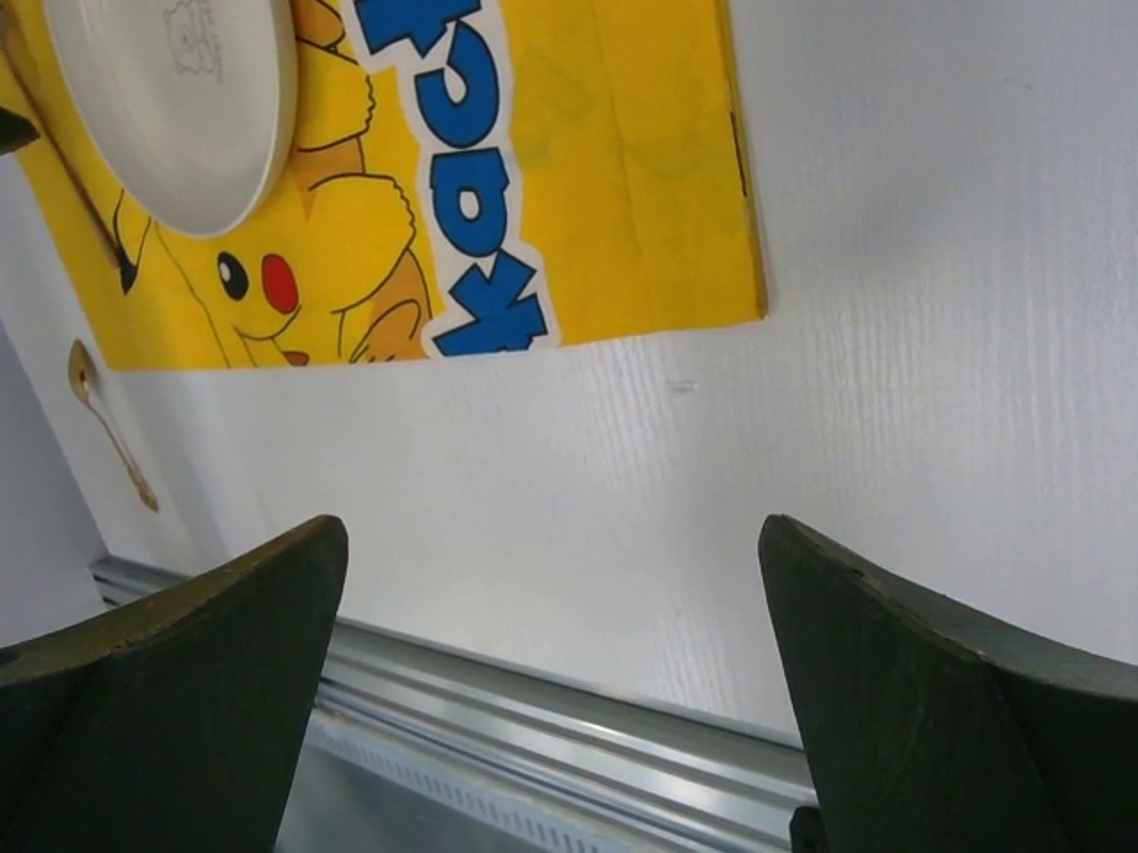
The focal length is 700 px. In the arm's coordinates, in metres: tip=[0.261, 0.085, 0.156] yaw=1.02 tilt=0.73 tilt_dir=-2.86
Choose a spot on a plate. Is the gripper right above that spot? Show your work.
Plate: pixel (184, 84)
Going straight down, the gripper lands at: (768, 359)
Gap right in the image ≈ -0.333 m
Gap up in the image ≈ 0.099 m
Image right, in the arm's axes = (cos(yaw), sin(yaw)) = (cos(1.02), sin(1.02)) = (0.523, 0.852)
Image up, in the arm's axes = (-sin(yaw), cos(yaw)) = (-0.852, 0.523)
Move = gap right × image right + gap up × image up = -0.333 × (0.523, 0.852) + 0.099 × (-0.852, 0.523) = (-0.259, -0.232) m
New position = tip + move = (0.261, 0.085) + (-0.259, -0.232) = (0.002, -0.147) m
Length of the move = √((-0.259)² + (-0.232)²) = 0.348 m
Lined up (within 0.02 m)? 0.348 ≥ 0.02, so no
